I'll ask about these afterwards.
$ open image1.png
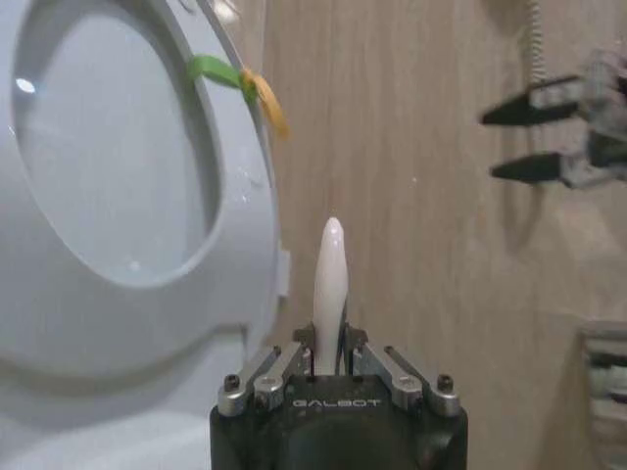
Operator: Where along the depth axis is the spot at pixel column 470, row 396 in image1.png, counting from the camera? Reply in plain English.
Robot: I'd say 59.0cm.
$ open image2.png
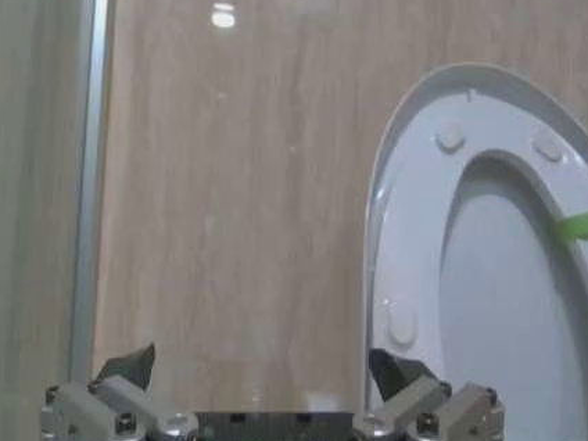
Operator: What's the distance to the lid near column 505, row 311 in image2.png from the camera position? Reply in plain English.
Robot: 64.6cm.
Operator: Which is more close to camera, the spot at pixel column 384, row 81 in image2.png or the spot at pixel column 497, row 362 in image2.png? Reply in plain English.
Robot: That would be the spot at pixel column 497, row 362 in image2.png.
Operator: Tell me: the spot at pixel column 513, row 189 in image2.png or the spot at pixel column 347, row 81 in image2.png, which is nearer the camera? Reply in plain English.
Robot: Pretty sure it's the spot at pixel column 513, row 189 in image2.png.
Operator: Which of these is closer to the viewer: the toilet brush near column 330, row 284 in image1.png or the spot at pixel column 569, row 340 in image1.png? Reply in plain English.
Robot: The closer one is the toilet brush near column 330, row 284 in image1.png.
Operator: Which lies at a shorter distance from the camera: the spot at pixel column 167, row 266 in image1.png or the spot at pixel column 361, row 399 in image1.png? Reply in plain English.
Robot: The spot at pixel column 361, row 399 in image1.png is closer to the camera.
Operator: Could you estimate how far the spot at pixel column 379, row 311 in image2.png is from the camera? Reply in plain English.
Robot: Around 56.8cm.
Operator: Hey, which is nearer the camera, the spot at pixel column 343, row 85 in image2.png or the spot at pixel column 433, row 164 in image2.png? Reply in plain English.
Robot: It's the spot at pixel column 433, row 164 in image2.png.
